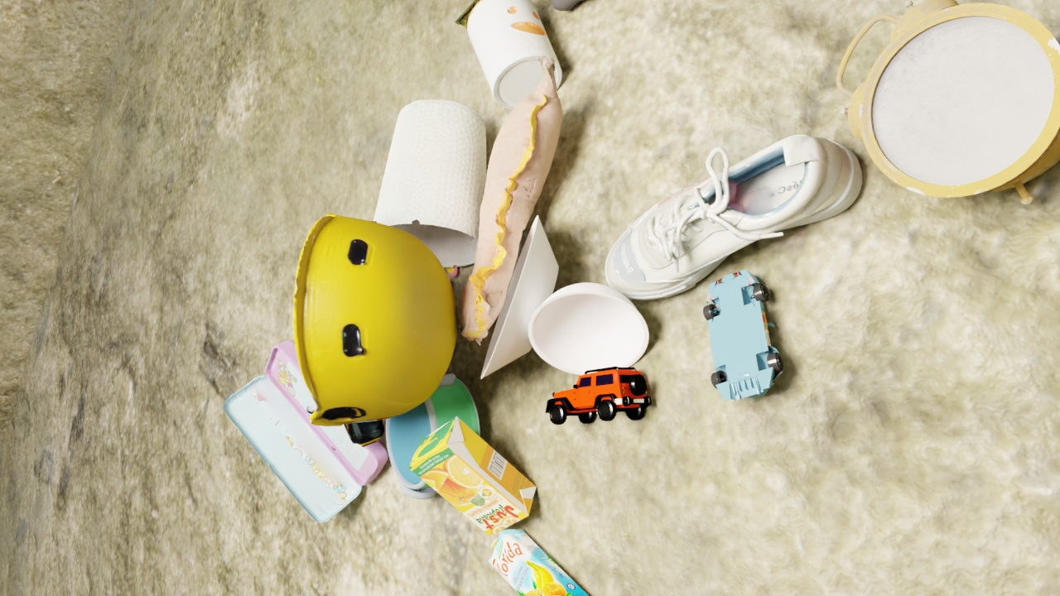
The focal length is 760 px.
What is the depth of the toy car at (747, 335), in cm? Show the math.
Edges: (731, 273), (752, 397)
True size ≈ 10.3 cm
Size in pixels = √((752 - 731)² + (397 - 273)²) = 126 px
Depth = focal length · true size / size in pixels = 760 · 10.3 / 126 = 62.1 cm
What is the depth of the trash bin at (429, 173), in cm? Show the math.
Edges: (465, 105), (444, 268)
True size ≈ 19.1 cm
Size in pixels = √((465 - 444)² + (268 - 105)²) = 164 px
Depth = focal length · true size / size in pixels = 760 · 19.1 / 164 = 88.5 cm
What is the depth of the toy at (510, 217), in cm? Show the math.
Edges: (553, 62), (462, 335)
True size ≈ 29.3 cm
Size in pixels = √((553 - 462)² + (335 - 62)²) = 288 px
Depth = focal length · true size / size in pixels = 760 · 29.3 / 288 = 77.3 cm
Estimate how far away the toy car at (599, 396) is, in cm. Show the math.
Edges: (546, 407), (652, 400)
True size ≈ 9.9 cm
Size in pixels = √((652 - 546)² + (407 - 400)²) = 106 px
Depth = focal length · true size / size in pixels = 760 · 9.9 / 106 = 71.0 cm
